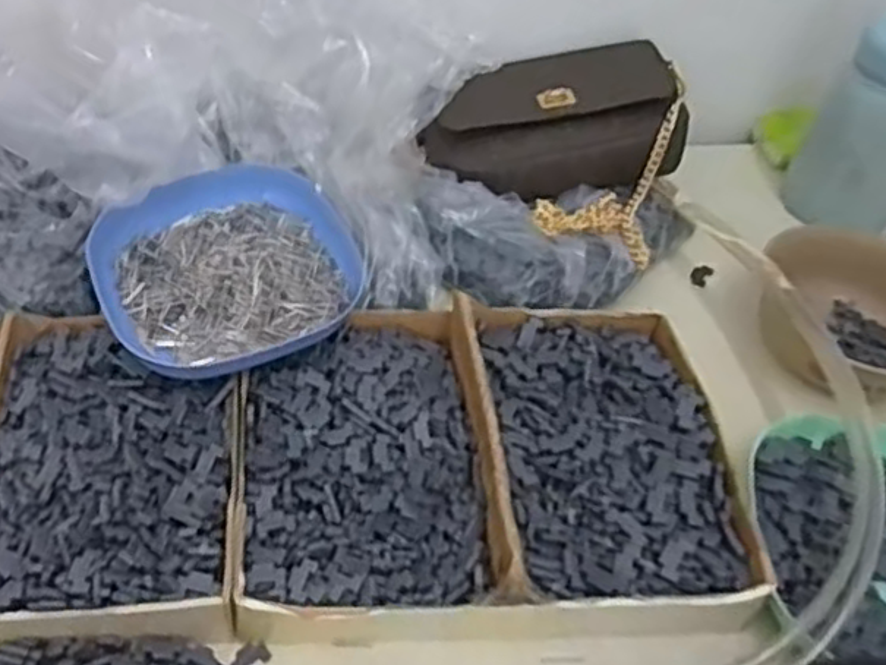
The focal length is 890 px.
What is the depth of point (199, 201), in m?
0.505
